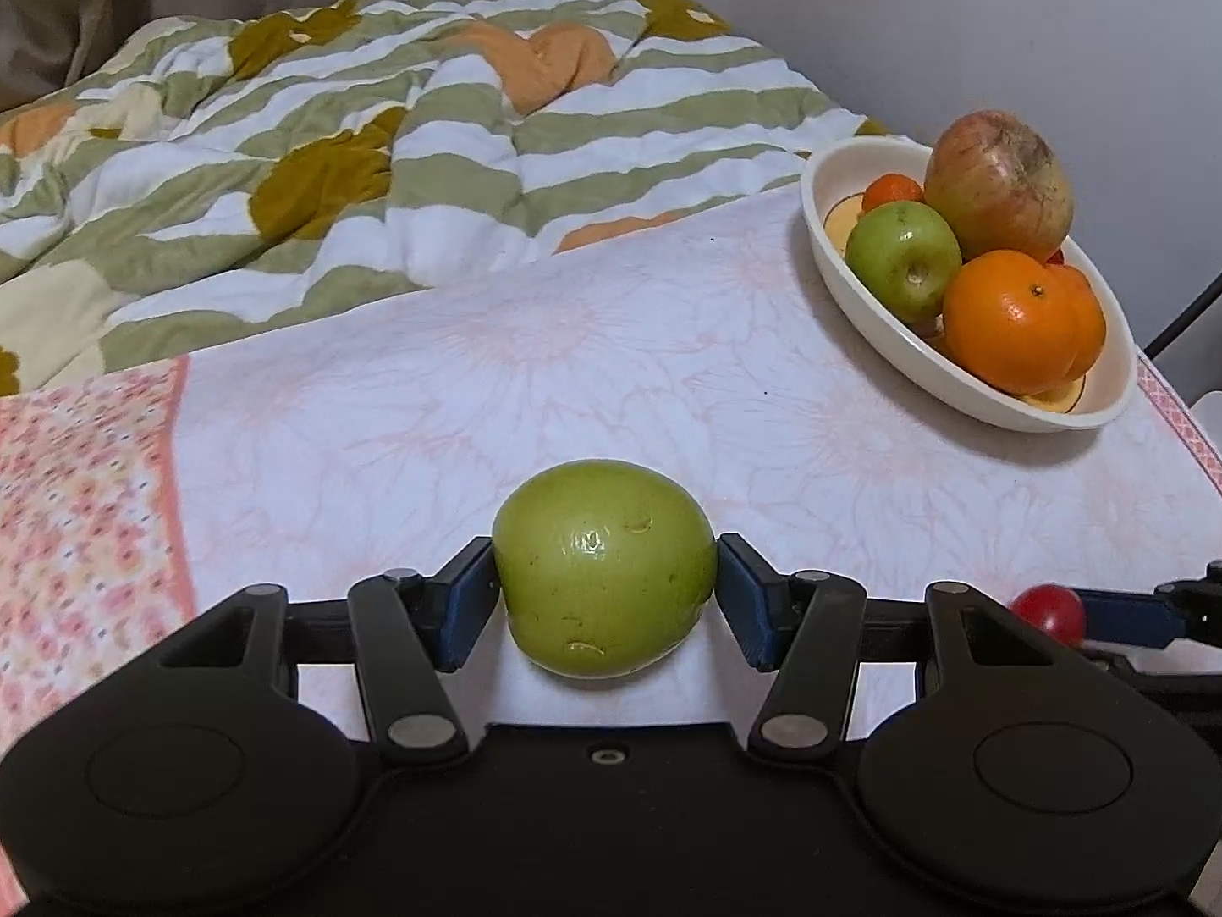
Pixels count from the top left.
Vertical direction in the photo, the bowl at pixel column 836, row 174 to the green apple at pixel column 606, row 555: down.
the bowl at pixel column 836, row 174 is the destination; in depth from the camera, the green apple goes farther
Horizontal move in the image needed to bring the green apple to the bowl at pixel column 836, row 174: right.
